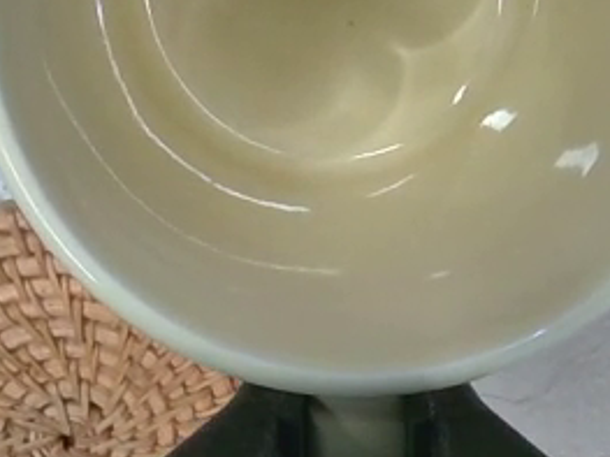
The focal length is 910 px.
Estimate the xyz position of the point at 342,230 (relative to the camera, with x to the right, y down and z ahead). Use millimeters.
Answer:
(6, 0, 139)

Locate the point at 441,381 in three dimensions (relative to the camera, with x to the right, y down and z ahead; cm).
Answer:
(1.6, 1.8, 10.5)

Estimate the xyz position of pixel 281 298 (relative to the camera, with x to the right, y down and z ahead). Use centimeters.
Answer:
(-0.3, 0.9, 11.9)

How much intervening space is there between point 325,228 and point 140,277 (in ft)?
0.14

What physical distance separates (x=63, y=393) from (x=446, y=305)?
0.12 m

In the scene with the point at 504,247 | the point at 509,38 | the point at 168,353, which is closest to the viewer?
the point at 504,247

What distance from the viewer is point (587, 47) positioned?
0.12 meters

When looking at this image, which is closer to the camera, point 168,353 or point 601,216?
point 601,216

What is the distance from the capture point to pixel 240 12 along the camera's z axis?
0.18 meters

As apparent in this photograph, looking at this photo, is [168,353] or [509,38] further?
[168,353]

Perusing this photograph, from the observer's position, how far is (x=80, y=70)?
4.52 inches

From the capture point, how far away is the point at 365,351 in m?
0.11

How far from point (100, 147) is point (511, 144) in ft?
0.20

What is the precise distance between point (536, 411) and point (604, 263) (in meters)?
0.12

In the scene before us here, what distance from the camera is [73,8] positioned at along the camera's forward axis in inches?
4.42

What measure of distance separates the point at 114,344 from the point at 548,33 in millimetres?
115

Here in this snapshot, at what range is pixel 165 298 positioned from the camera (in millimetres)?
103

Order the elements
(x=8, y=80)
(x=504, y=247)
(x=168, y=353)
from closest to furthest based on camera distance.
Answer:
(x=8, y=80), (x=504, y=247), (x=168, y=353)

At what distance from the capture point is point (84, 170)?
10.6 centimetres

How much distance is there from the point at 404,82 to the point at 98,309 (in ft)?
0.27

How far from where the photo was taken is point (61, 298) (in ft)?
0.65

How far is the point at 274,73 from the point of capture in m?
0.18
